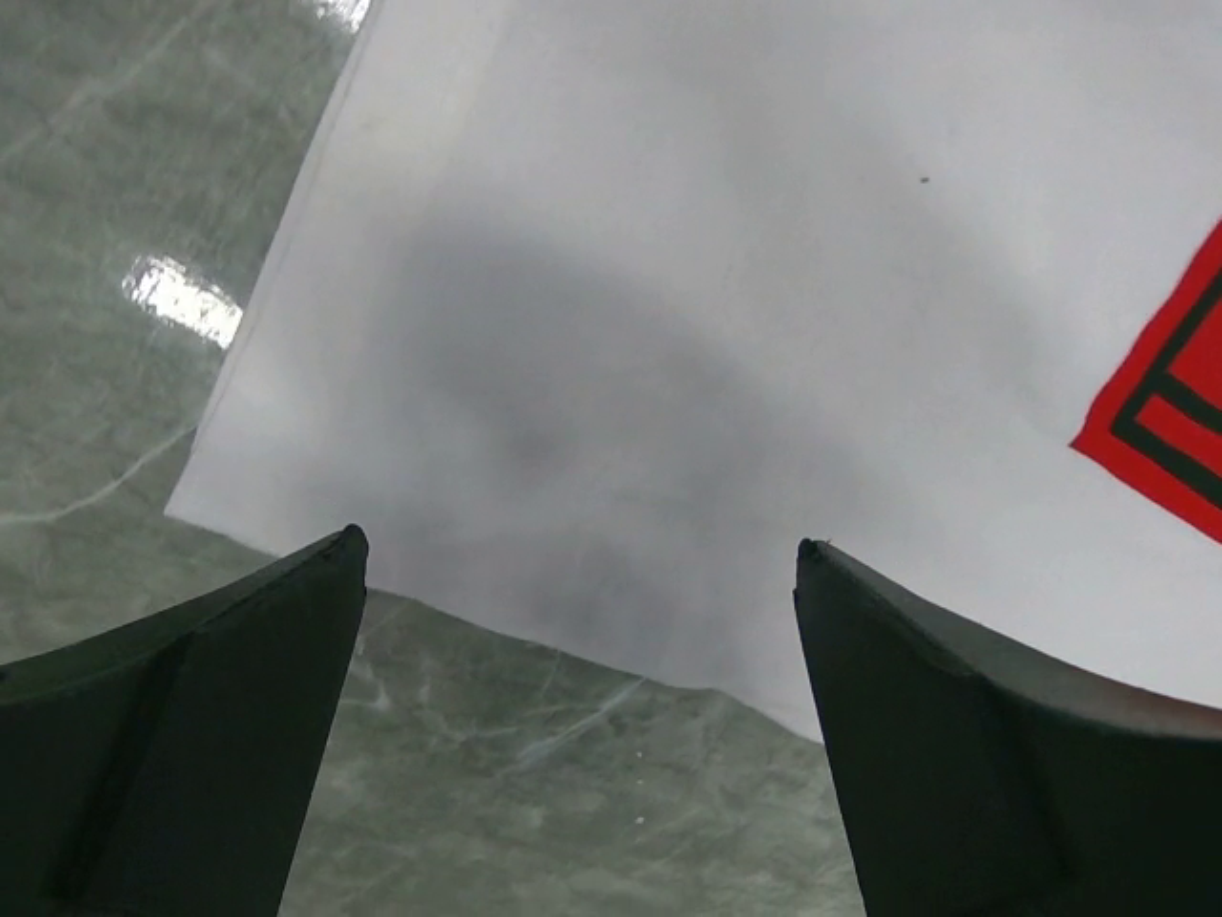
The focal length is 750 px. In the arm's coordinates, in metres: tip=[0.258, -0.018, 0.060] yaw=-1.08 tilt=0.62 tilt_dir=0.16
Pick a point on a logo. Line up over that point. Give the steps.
Logo: at (1152, 430)
Spot straight below the gripper: (542, 473)
Offset right in the picture ≈ 0.190 m
Offset up in the picture ≈ 0.005 m
Picture right, in the arm's axes = (cos(yaw), sin(yaw)) = (cos(-1.08), sin(-1.08)) = (0.471, -0.882)
Picture up, in the arm's axes = (-sin(yaw), cos(yaw)) = (0.882, 0.471)
Move = offset right · picture right + offset up · picture up = 0.190 · (0.471, -0.882) + 0.005 · (0.882, 0.471) = (0.094, -0.165) m
Goal = tip + move = (0.258, -0.018) + (0.094, -0.165) = (0.352, -0.183) m
Length of the move = √(0.094² + (-0.165)²) = 0.190 m
Already lined up (within 0.02 m)? 0.190 ≥ 0.02, so no
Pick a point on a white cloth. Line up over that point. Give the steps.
White cloth: at (625, 314)
Spot straight below the gripper: (542, 473)
Offset right in the picture ≈ 0.022 m
Offset up in the picture ≈ 0.041 m
Picture right, in the arm's axes = (cos(yaw), sin(yaw)) = (cos(-1.08), sin(-1.08)) = (0.471, -0.882)
Picture up, in the arm's axes = (-sin(yaw), cos(yaw)) = (0.882, 0.471)
Move = offset right · picture right + offset up · picture up = 0.022 · (0.471, -0.882) + 0.041 · (0.882, 0.471) = (0.047, 0.000) m
Goal = tip + move = (0.258, -0.018) + (0.047, 0.000) = (0.305, -0.018) m
Length of the move = √(0.047² + 0.000²) = 0.047 m
Already lined up (within 0.02 m)? 0.047 ≥ 0.02, so no
